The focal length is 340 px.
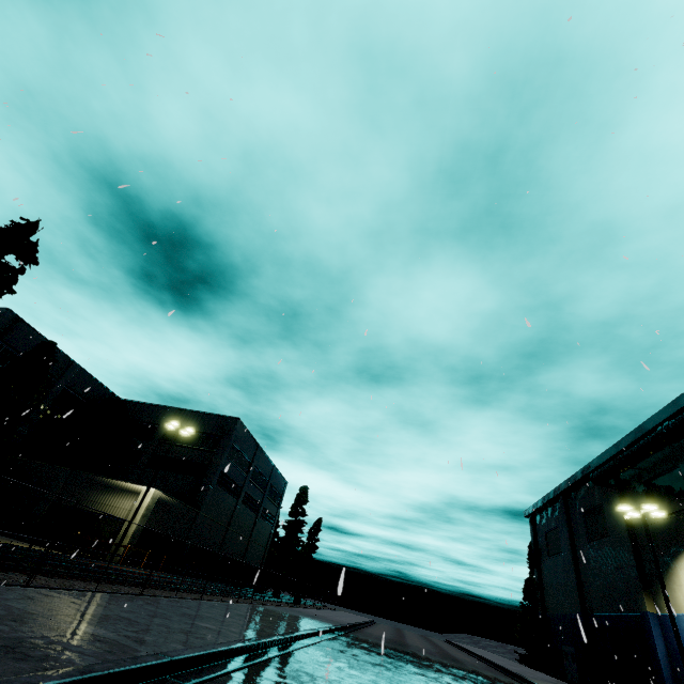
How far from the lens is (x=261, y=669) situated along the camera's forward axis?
7910mm

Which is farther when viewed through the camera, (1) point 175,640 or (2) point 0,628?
(1) point 175,640

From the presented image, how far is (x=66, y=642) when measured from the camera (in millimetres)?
5180

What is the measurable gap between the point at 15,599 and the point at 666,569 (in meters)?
33.1

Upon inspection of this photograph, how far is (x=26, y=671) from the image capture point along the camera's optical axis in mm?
3852

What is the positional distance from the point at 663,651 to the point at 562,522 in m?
14.4

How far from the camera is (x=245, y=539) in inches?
1750

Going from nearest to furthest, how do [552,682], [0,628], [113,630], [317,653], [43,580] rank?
[0,628], [113,630], [43,580], [317,653], [552,682]

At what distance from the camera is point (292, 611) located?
24625 mm

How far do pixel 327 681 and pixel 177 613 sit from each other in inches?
201

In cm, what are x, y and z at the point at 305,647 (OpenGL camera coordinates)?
(-136, -1125, -1261)

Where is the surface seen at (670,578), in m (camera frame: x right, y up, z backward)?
(20.98, -15.11, -21.83)

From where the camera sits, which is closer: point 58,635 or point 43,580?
point 58,635

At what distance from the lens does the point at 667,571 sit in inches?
872

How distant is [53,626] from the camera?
229 inches

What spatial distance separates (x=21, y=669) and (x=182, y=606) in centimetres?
1057

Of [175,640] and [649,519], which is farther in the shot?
[649,519]

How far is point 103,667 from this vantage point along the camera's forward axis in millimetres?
4500

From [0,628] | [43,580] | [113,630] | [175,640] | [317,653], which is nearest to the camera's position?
[0,628]

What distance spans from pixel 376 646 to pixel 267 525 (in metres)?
36.0

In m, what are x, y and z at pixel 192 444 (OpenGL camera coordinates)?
(-16.48, -11.28, -37.81)

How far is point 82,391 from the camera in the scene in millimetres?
37469

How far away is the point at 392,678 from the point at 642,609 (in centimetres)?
2344
